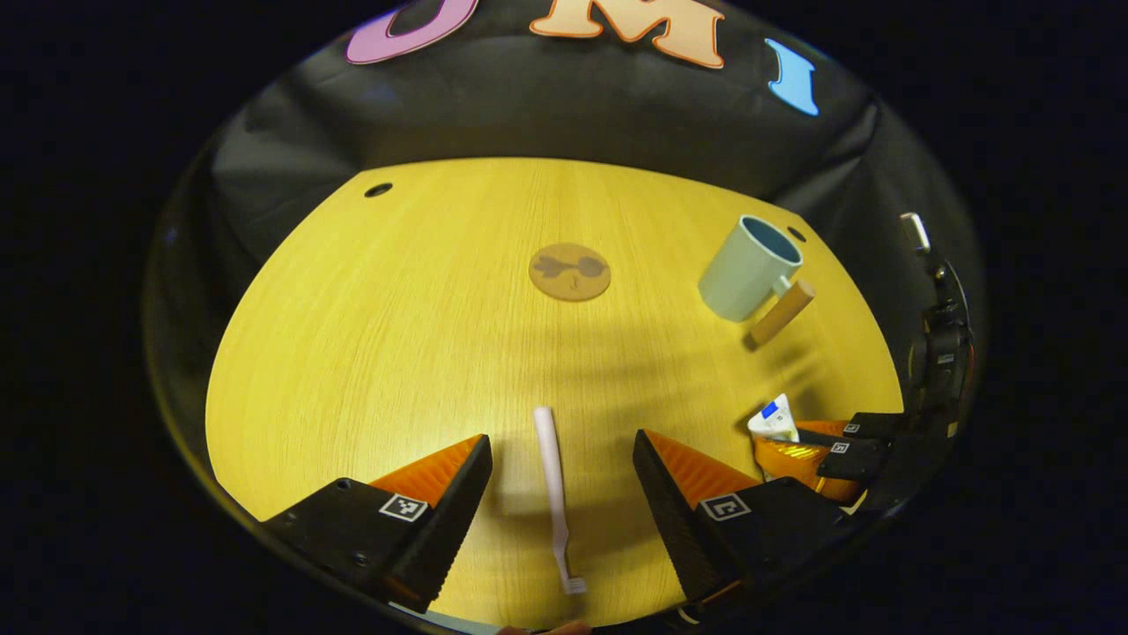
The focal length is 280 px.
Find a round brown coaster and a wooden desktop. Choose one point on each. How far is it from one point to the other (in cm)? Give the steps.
Round brown coaster: pixel (569, 271), depth ~ 28.1 cm
Wooden desktop: pixel (397, 325), depth ~ 22.7 cm
Offset across the image ~ 17.0 cm
Depth offset = 28.1 - 22.7 = 5.4 cm
Total distance = sqrt(offset across the image**2 + depth offset**2) = sqrt(17.0**2 + 5.4**2) = 17.8 cm
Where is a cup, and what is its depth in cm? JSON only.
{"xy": [747, 268], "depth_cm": 20.6}
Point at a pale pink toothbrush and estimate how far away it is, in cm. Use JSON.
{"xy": [555, 495], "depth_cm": 14.9}
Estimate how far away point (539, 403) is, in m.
0.20
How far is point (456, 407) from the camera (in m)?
0.19
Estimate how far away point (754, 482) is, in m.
0.08
